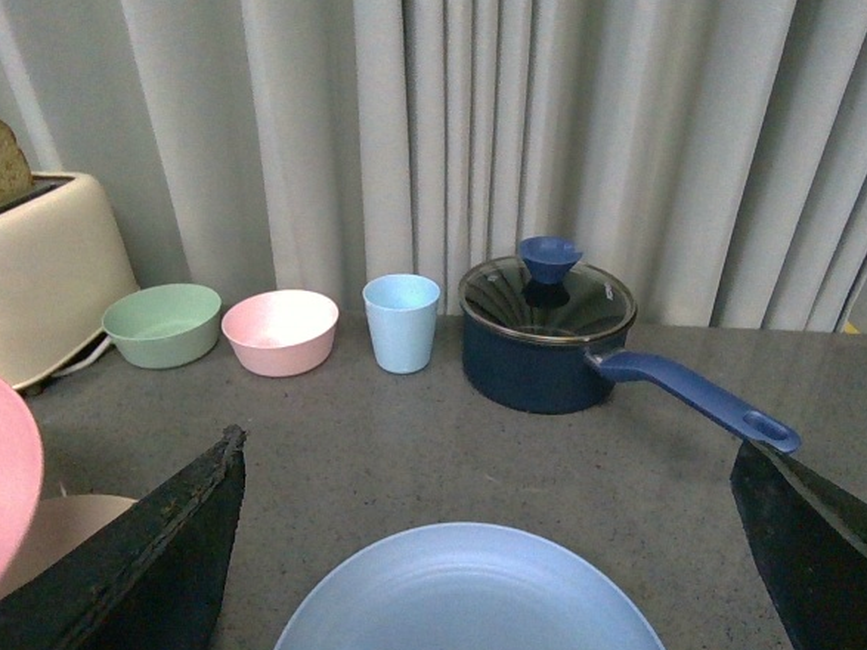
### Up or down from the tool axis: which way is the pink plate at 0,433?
down

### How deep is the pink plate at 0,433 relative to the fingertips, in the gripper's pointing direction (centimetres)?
17.6

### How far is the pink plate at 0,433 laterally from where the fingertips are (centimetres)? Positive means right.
-25.4

